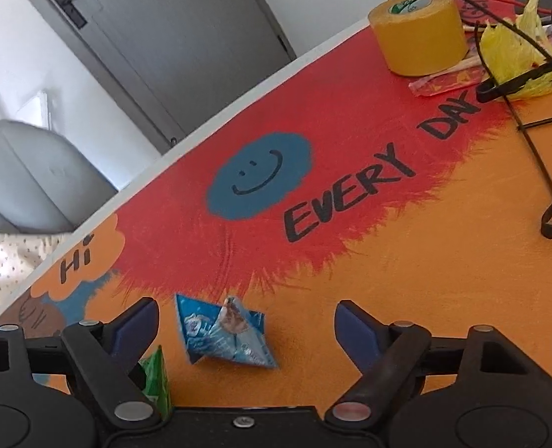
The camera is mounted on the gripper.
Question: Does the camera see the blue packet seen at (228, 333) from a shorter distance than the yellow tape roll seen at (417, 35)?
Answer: Yes

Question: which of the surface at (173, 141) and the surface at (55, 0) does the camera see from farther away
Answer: The surface at (173, 141)

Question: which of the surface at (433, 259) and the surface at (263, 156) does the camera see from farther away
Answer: The surface at (263, 156)

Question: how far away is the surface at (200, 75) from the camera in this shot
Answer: 64.9 in

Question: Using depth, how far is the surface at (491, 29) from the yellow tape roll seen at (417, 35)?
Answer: 2.5 in

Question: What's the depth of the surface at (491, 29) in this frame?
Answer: 7.7 in

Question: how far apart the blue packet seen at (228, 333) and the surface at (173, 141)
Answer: 68.4 in

